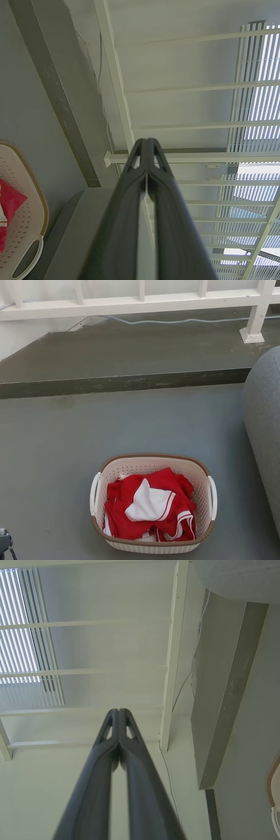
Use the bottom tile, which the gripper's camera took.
Out of pixel (178, 583) and pixel (143, 599), which one is the farther away?
A. pixel (143, 599)
B. pixel (178, 583)
Answer:
A
At what distance from the camera does pixel (65, 649) appear?
A. 95.7 centimetres
B. 49.9 centimetres
C. 183.6 centimetres
Answer:
A
Work out whether pixel (21, 609) or pixel (72, 608) is the more distant one.
A. pixel (72, 608)
B. pixel (21, 609)
Answer:
A
Looking at this photo, what's the depth of pixel (111, 687)?
A. 107.4 centimetres
B. 172.0 centimetres
Answer:
A
How far does pixel (140, 660) lie from the point of view of this shot?
A. 160.3 centimetres
B. 105.1 centimetres
Answer:
B
